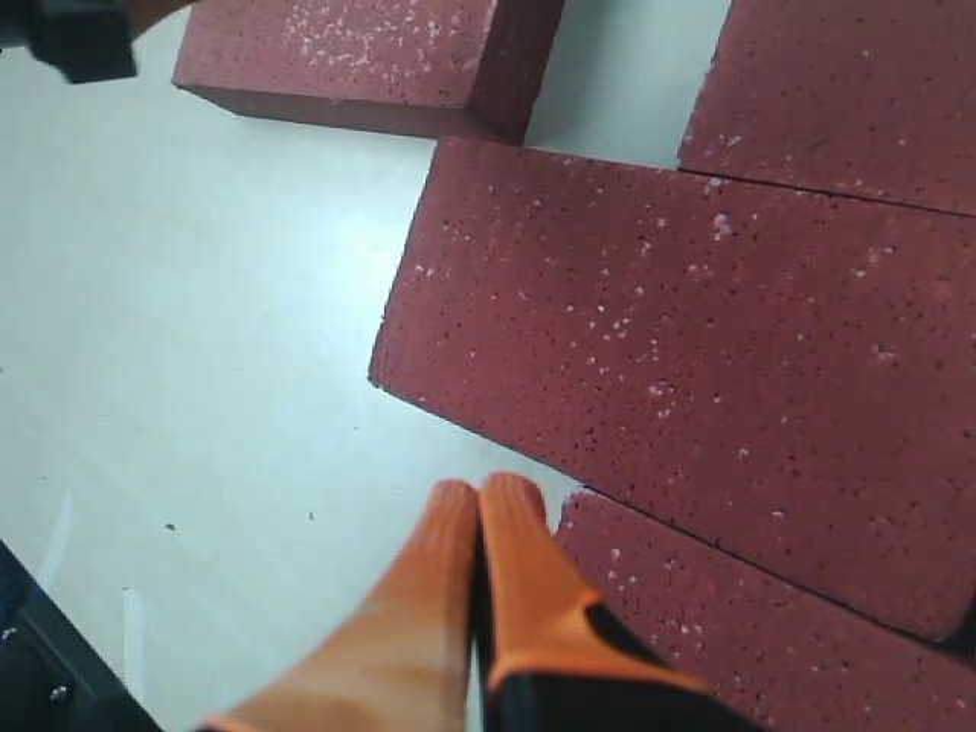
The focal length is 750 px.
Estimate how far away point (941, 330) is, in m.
0.217
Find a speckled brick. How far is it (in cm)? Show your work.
Position in the image: (743, 357)
Endpoints: (666, 519), (719, 182)
Size in the image = sqrt((719 - 666)**2 + (519 - 182)**2) = 341 px
Physical size ~ 11.6 cm
Distance from the camera = focal length * physical size / size in the image = 750 * 11.6 / 341 = 25.5 cm
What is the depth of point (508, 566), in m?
0.089
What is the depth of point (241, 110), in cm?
48.6
